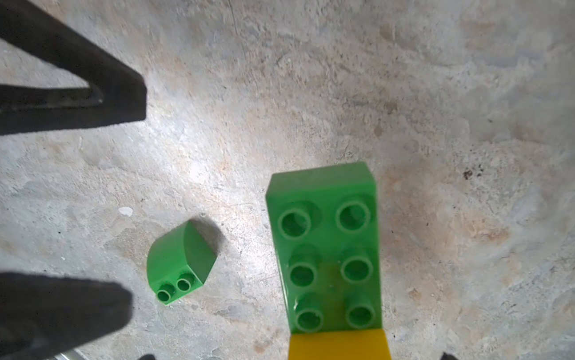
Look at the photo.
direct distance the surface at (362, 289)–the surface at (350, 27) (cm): 12.3
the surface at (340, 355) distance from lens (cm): 9.6
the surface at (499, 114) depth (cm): 16.5
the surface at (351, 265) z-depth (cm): 9.6
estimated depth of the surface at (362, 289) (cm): 9.9
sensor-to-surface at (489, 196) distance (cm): 18.0
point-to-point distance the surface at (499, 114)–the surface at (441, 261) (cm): 9.1
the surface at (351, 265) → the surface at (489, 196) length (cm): 13.4
